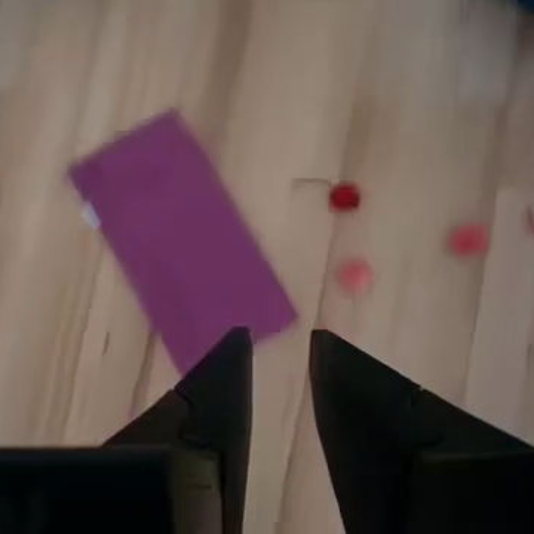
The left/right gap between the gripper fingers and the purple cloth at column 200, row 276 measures 4.4 cm to the left.
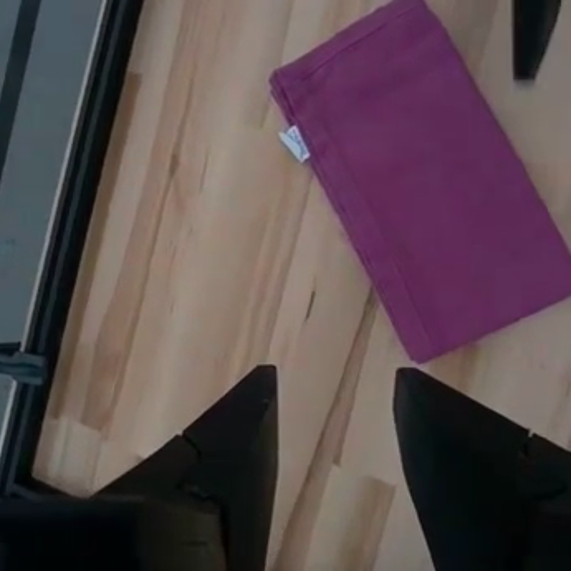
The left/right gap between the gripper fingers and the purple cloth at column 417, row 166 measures 7.6 cm to the right.
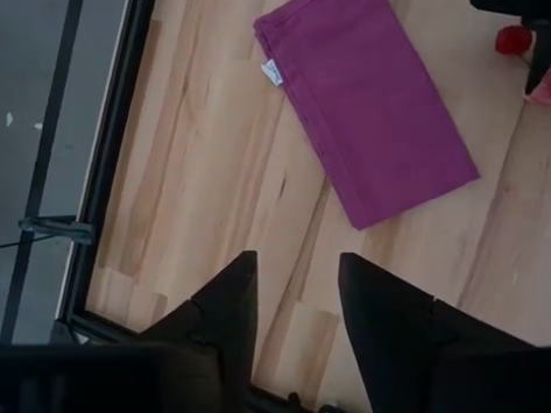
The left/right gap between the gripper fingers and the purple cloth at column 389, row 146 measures 10.3 cm to the right.
